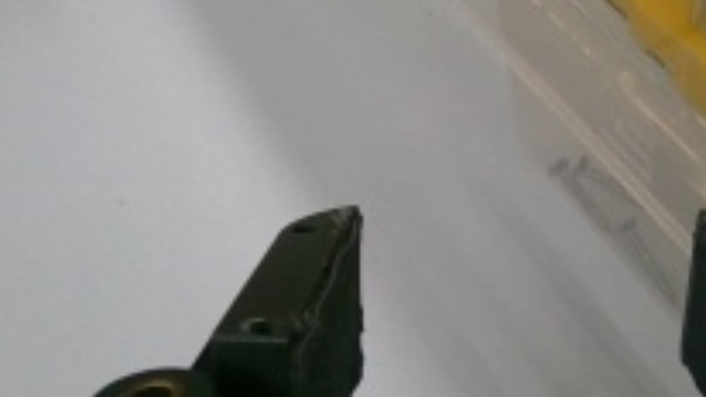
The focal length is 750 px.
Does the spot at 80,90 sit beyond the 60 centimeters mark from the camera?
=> no
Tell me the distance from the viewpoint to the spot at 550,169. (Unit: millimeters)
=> About 229 millimeters.
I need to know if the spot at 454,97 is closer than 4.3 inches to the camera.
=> no
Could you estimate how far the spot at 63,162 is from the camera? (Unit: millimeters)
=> Looks like 283 millimeters.
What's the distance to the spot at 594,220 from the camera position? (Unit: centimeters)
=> Maybe 21.7 centimeters.
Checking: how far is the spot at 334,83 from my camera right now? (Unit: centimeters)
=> Looks like 26.8 centimeters.
